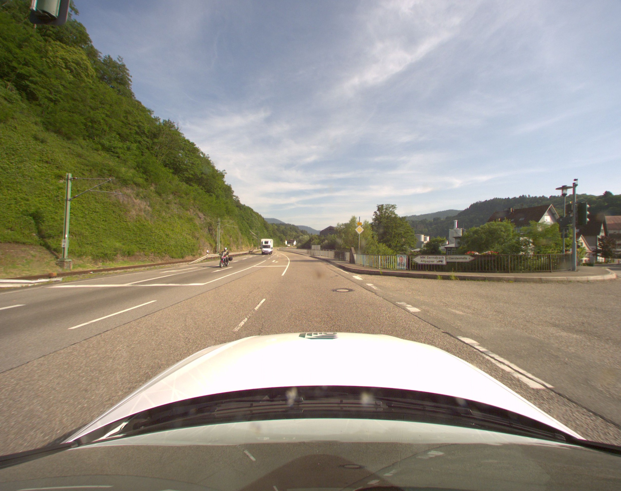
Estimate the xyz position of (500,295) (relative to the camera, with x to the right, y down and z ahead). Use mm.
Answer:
(6024, 1623, 7527)

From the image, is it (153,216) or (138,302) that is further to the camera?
(153,216)

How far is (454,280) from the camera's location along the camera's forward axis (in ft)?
35.5

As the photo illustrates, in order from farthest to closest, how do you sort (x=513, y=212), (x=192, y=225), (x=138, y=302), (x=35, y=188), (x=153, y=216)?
(x=513, y=212) > (x=192, y=225) > (x=153, y=216) > (x=35, y=188) > (x=138, y=302)

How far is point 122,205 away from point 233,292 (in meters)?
33.0

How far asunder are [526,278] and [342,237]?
1930 cm

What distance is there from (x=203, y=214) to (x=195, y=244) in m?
11.8

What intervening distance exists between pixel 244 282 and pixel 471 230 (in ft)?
214

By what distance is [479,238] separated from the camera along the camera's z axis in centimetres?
4988

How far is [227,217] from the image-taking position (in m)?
77.0

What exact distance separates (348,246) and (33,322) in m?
22.8

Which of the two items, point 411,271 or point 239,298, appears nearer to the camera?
point 239,298

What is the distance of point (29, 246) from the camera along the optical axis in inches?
737

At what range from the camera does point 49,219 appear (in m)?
21.5

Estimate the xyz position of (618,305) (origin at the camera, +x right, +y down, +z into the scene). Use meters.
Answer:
(7.75, 1.55, 5.93)

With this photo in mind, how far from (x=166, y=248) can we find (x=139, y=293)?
27.3 metres

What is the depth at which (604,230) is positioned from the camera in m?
79.8

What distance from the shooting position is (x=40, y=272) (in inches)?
665

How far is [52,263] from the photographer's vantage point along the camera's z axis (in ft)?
60.1

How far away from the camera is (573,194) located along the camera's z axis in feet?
40.5

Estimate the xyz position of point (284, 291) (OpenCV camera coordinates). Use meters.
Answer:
(-1.10, 1.70, 8.38)

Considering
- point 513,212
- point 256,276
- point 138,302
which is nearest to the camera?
point 138,302

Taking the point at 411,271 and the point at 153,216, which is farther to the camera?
the point at 153,216
